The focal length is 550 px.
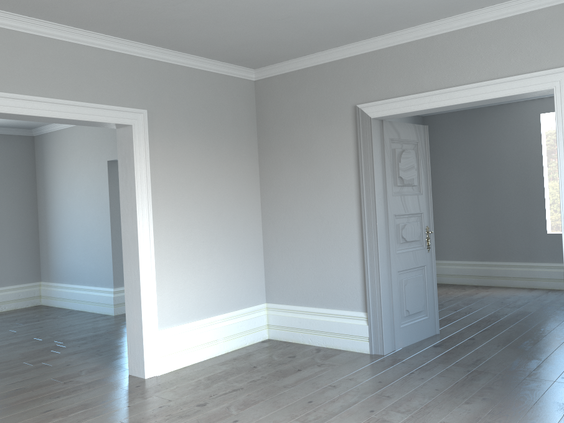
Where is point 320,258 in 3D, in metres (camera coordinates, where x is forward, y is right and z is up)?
(5.25, 0.37, -0.44)

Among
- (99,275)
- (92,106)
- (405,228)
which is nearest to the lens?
(92,106)

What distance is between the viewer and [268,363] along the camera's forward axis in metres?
4.76

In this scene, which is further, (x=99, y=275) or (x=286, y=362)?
(x=99, y=275)

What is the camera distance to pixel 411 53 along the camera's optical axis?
4584 millimetres

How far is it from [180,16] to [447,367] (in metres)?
3.36

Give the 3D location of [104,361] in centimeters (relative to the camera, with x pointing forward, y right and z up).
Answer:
(510, -164, -138)

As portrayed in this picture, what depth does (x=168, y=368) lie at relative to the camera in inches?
183

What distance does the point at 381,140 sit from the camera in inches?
195

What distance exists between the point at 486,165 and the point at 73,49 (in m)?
6.20

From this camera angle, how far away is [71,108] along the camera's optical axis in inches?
159

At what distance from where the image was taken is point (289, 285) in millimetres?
5498

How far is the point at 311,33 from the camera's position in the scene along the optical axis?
14.8 ft

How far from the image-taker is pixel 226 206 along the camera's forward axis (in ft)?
17.4

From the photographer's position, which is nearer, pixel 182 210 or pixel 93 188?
pixel 182 210

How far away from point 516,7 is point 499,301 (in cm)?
409

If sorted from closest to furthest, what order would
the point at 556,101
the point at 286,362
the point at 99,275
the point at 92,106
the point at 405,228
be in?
the point at 556,101, the point at 92,106, the point at 286,362, the point at 405,228, the point at 99,275

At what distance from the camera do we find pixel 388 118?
490 centimetres

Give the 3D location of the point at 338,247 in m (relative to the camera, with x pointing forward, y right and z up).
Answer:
(5.12, 0.52, -0.33)

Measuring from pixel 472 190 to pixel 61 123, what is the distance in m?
6.20

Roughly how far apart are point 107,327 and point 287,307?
2.46 m

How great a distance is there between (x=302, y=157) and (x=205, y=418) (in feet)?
8.69

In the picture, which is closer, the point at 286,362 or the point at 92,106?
the point at 92,106
